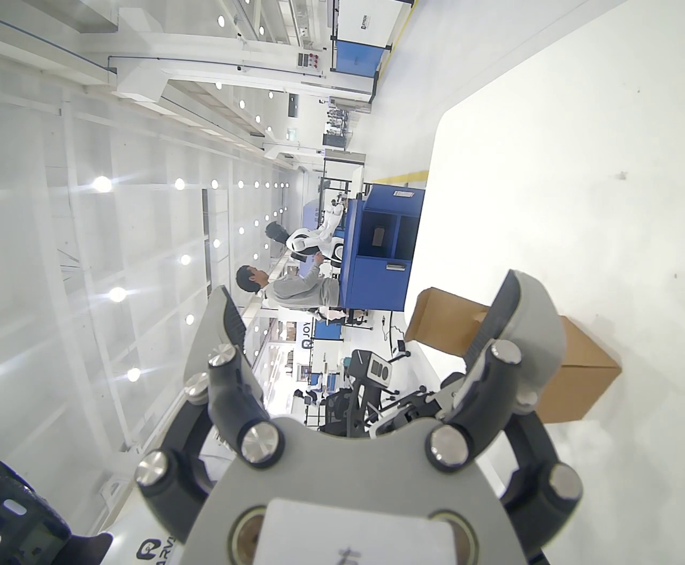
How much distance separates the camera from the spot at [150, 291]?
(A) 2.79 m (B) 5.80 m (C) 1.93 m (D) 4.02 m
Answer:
D
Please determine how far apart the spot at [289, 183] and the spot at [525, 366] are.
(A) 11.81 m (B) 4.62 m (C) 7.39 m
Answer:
C
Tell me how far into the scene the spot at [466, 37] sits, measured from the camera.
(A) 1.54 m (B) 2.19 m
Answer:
B
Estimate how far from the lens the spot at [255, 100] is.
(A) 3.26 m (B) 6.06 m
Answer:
B
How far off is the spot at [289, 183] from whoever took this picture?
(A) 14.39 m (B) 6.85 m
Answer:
B
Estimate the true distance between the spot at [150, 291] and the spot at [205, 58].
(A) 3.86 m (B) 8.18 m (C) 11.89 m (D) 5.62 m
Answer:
A
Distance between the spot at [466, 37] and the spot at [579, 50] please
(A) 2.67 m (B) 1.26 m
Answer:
A
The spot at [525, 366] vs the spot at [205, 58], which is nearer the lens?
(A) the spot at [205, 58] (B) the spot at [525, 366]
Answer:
B
